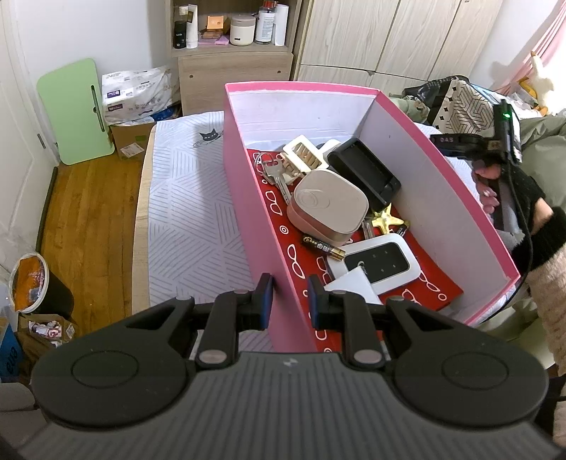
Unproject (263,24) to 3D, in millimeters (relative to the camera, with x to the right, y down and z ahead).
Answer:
(-102, -776, 848)

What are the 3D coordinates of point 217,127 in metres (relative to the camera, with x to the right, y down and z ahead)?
(-0.109, -0.138, 0.377)

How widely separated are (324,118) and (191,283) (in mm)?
261

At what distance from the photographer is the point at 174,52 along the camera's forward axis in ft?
2.623

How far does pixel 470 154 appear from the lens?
0.323 metres

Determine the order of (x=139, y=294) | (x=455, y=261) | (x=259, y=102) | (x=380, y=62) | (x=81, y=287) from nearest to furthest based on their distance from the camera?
(x=139, y=294), (x=455, y=261), (x=259, y=102), (x=81, y=287), (x=380, y=62)

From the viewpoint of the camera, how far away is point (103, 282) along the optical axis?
86.2 cm

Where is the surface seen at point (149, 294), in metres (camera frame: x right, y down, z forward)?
(-0.136, 0.074, 0.226)

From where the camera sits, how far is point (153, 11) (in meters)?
0.807

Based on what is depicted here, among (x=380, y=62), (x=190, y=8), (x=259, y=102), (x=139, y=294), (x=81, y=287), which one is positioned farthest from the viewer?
(x=380, y=62)

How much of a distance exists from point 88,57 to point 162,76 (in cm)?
47.9

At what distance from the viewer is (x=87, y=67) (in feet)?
2.754

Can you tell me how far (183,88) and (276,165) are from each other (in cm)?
85.8

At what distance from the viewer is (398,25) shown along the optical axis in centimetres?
85.9

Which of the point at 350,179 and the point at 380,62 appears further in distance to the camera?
the point at 380,62

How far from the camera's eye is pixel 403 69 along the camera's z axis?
107.9 cm

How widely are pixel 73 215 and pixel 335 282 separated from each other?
136.4cm

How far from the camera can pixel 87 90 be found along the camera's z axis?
0.918 metres

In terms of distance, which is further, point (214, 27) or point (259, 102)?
point (214, 27)

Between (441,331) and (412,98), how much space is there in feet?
4.573

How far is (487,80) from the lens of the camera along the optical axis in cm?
109.2

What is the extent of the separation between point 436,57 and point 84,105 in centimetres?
185.5

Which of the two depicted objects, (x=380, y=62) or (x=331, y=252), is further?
(x=380, y=62)
